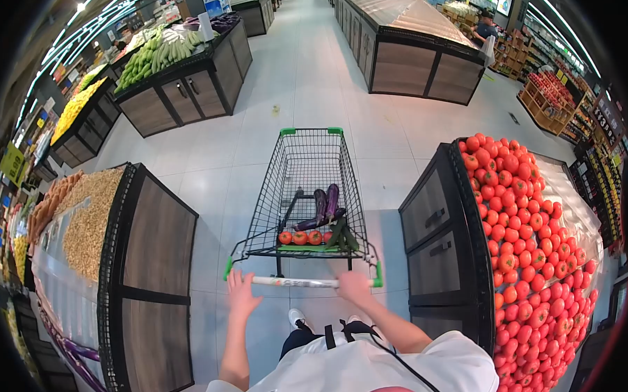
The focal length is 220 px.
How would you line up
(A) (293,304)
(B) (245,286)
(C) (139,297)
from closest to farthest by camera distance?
(B) (245,286) → (C) (139,297) → (A) (293,304)

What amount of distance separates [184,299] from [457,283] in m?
1.773

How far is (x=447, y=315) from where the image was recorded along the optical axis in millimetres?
785

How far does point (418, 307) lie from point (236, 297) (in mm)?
1152

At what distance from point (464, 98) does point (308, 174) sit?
2312 millimetres

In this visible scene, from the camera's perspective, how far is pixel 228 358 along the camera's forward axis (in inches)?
14.75

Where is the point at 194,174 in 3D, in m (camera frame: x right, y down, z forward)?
(-1.238, -0.236, 1.976)

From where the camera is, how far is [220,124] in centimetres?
217.7

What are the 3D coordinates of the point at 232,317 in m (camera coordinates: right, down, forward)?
(-0.215, 0.321, 0.472)

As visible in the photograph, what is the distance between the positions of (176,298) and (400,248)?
1692mm

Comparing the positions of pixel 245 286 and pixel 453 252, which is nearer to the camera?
pixel 245 286

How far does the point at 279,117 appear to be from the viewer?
2.162m

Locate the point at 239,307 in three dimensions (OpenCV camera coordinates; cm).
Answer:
(-20.2, 30.2, 49.7)

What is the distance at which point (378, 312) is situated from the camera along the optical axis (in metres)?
0.506

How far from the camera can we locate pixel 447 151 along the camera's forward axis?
0.910 metres

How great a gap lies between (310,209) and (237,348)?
92.5 centimetres

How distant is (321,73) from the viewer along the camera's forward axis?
94.60 inches

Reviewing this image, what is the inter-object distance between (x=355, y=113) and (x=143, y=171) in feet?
6.702

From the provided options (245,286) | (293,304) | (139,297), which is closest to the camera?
(245,286)

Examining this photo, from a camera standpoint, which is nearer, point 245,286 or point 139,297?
point 245,286

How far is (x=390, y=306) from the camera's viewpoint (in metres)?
1.335

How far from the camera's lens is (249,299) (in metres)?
0.540

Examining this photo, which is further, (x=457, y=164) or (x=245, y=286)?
(x=457, y=164)
